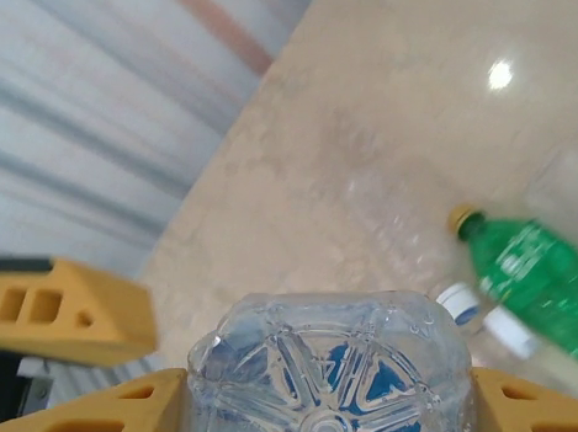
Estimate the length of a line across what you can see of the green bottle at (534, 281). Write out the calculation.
Physical size ≈ 6.3 cm
Endpoints: (512, 312), (565, 242)
Size in pixels = √((565 − 512)² + (312 − 242)²) = 88 px
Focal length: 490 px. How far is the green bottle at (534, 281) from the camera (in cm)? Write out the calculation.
Distance = focal length × physical size ÷ size in pixels = 490 × 6.3 ÷ 88 = 35.1 cm
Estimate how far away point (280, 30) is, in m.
0.734
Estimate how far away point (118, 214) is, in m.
0.691
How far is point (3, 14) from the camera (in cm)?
50.5
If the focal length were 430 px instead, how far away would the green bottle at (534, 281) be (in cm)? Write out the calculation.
Distance = focal length × physical size ÷ size in pixels = 430 × 6.3 ÷ 88 = 30.8 cm
